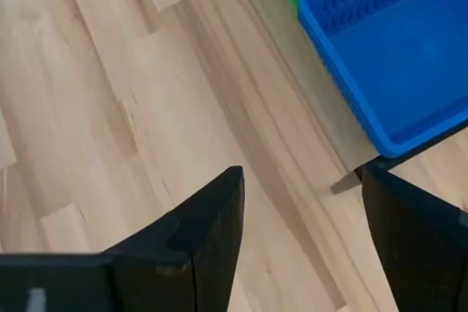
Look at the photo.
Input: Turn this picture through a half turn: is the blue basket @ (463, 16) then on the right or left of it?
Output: Left.
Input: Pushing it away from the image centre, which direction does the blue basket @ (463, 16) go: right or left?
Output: Right.
